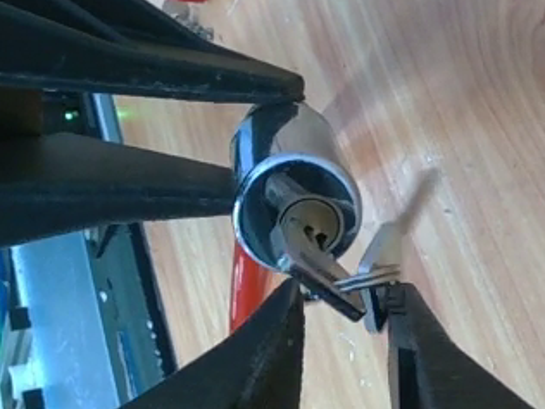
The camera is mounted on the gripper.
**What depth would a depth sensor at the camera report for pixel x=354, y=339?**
around 27.8 cm

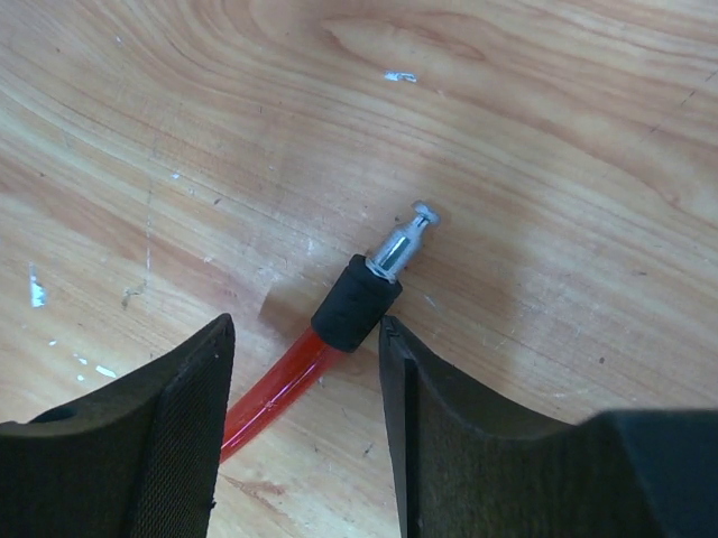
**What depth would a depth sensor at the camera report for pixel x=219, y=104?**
around 15.2 cm

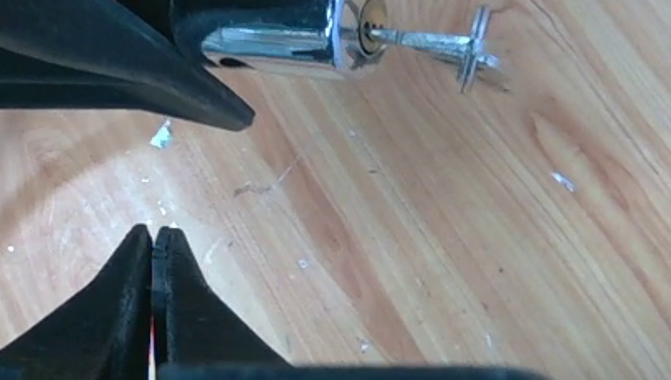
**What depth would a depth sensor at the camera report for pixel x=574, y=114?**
around 29.4 cm

